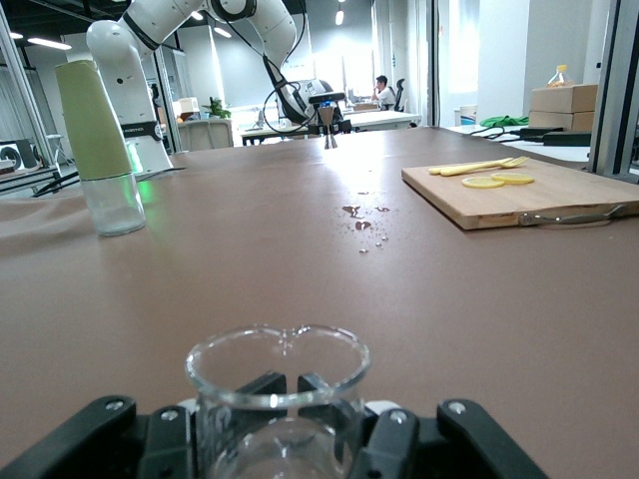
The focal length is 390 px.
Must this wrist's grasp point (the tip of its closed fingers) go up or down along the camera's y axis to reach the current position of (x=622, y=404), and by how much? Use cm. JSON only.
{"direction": "down", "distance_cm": 1.9}

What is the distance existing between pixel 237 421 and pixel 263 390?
0.090ft

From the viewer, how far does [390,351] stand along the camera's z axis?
24.1 cm

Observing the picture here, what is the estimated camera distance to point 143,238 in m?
0.530

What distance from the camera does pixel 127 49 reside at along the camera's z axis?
965mm

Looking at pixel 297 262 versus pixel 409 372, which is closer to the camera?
pixel 409 372

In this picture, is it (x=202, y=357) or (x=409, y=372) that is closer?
(x=202, y=357)

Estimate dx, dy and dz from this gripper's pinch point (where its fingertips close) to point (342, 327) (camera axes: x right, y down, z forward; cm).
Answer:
(2.5, 0.1, 10.8)

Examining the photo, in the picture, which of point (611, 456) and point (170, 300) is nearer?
point (611, 456)

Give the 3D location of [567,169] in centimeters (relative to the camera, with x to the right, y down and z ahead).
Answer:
(38.4, -11.3, 59.9)

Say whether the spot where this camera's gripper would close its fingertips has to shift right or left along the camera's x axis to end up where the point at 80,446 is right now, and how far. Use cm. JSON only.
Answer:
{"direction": "left", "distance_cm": 4.5}

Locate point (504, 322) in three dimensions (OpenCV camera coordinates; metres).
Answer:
(0.123, 0.055, 0.258)

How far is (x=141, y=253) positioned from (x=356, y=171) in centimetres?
52.2

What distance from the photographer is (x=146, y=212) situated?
2.246ft

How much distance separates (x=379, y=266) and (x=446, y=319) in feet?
0.345

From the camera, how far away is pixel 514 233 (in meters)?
0.412

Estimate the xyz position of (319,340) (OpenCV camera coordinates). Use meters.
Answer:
(-0.001, 0.040, 0.154)

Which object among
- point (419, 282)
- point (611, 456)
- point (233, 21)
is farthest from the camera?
point (233, 21)

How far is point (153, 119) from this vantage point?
108.7cm

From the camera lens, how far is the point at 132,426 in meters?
0.107

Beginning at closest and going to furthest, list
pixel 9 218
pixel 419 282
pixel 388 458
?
pixel 388 458 → pixel 419 282 → pixel 9 218

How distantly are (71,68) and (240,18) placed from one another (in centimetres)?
67.1

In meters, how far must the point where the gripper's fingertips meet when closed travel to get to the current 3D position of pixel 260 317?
0.137

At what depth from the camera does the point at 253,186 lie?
811 mm

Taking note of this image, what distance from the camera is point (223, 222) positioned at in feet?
1.862

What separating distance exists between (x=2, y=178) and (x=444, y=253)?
6.173 feet

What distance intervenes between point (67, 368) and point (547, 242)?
41.9 centimetres
